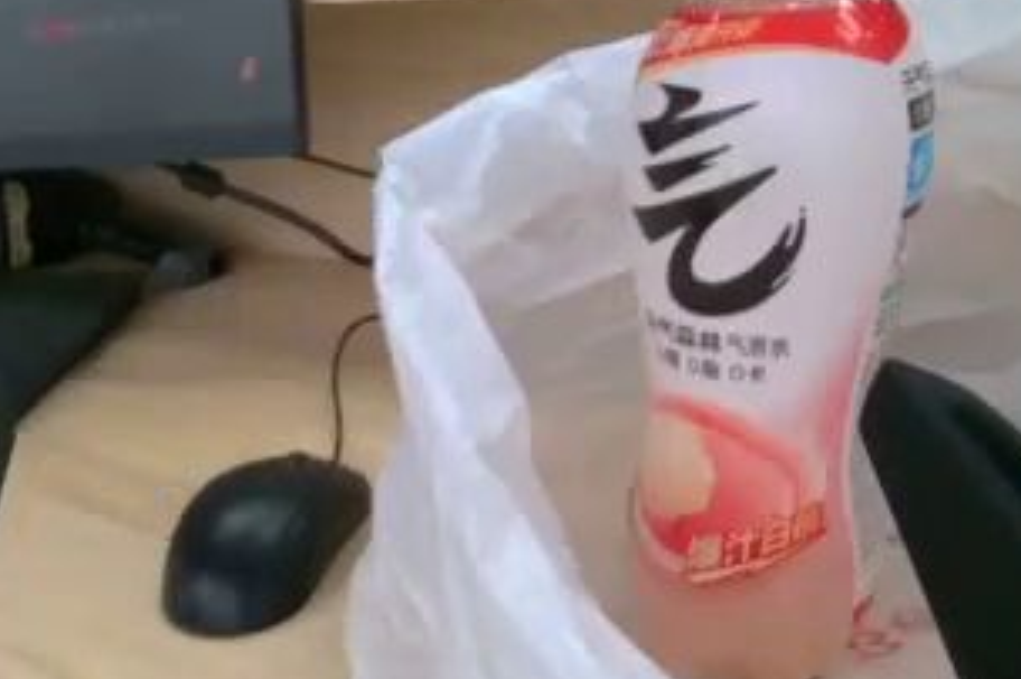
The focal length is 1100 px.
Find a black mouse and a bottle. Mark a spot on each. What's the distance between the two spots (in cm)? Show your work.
Black mouse: at (277, 512), depth ≈ 36.7 cm
Bottle: at (784, 156), depth ≈ 23.2 cm
Offset in the image plane ≈ 14.5 cm
Depth offset = 36.7 - 23.2 = 13.5 cm
Distance = sqrt(offset in the image plane^2 + depth offset^2) = sqrt(14.5^2 + 13.5^2) = 19.8 cm
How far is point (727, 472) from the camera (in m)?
0.274
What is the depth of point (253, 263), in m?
0.680
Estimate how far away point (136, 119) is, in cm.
49.8
